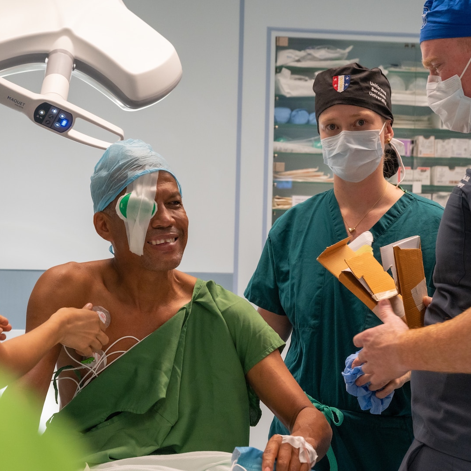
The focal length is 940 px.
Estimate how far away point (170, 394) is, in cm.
188.7
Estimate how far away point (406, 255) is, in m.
1.705
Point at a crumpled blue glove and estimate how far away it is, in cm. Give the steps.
Pixel: (363, 390)
Endpoints: (344, 361), (380, 412)
Size in pixels = √((380 - 344)² + (412 - 361)²) = 62 px
Real size ≈ 11.9 cm
Depth = focal length · real size / size in pixels = 940 · 11.9 / 62 = 180.4 cm
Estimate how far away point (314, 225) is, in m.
2.178
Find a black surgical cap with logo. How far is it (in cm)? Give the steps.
Pixel: (358, 95)
Endpoints: (332, 68), (399, 162)
Size in pixels = √((399 - 332)² + (162 - 68)²) = 115 px
Real size ≈ 26.0 cm
Depth = focal length · real size / size in pixels = 940 · 26.0 / 115 = 212.5 cm
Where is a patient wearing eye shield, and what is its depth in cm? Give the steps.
Pixel: (163, 335)
Endpoints: (92, 176), (279, 468)
Size in pixels = √((279 - 92)² + (468 - 176)²) = 347 px
Real size ≈ 71.8 cm
Depth = focal length · real size / size in pixels = 940 · 71.8 / 347 = 194.5 cm
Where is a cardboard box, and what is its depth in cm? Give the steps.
Pixel: (408, 276)
Endpoints: (399, 240), (418, 326)
Size in pixels = √((418 - 399)² + (326 - 240)²) = 88 px
Real size ≈ 16.0 cm
Depth = focal length · real size / size in pixels = 940 · 16.0 / 88 = 170.9 cm
